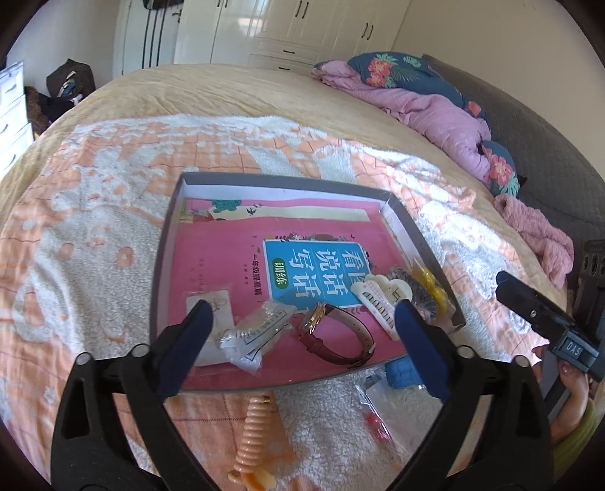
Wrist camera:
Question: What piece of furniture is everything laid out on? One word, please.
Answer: Bed

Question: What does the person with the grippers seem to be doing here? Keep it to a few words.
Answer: Sorting small items in a box

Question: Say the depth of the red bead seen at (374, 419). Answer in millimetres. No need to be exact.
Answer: Somewhere near 150 mm.

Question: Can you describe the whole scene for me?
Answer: An open, shallow box with a pink interior sits on an orange and white patterned blanket, holding a wristwatch, a blue card with Chinese writing and several small packets. Black gripper arms reach in from the bottom edge, and a hand holding another black device shows at the right. Behind the box are rumpled purple and floral bedding, a dark grey headboard and white cabinets.

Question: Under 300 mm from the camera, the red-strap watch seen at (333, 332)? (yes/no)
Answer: Yes.

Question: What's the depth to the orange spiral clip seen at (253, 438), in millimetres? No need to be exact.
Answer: Its depth is about 113 mm.

